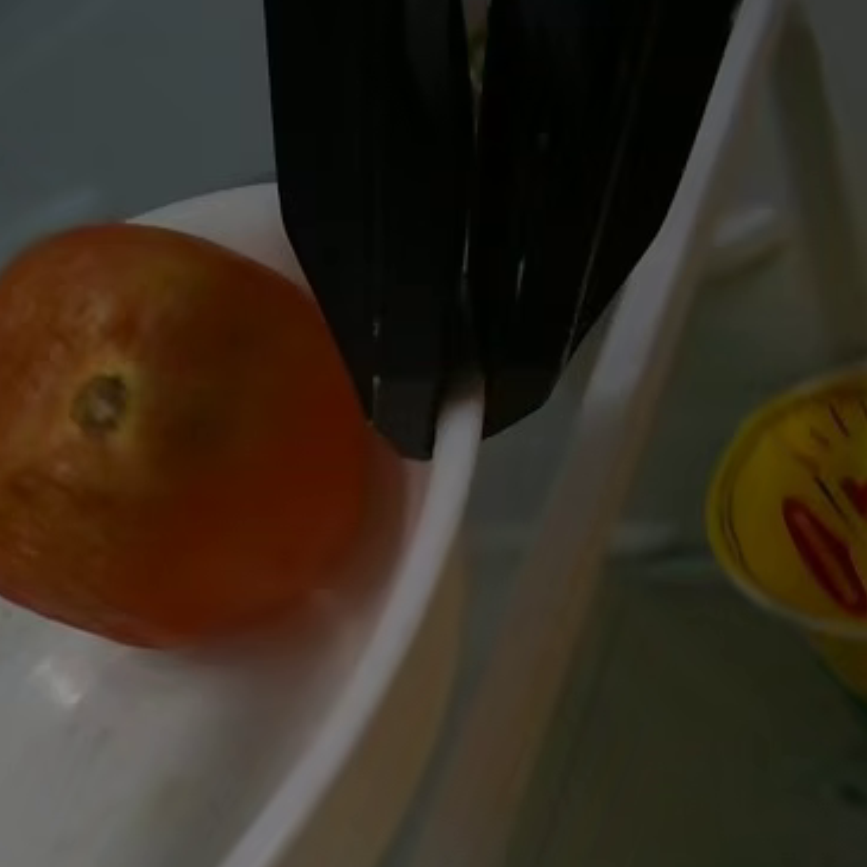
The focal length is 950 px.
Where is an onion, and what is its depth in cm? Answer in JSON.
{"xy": [146, 433], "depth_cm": 11.8}
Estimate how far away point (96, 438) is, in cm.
11.8
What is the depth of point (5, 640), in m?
0.185
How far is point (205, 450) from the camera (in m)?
0.120
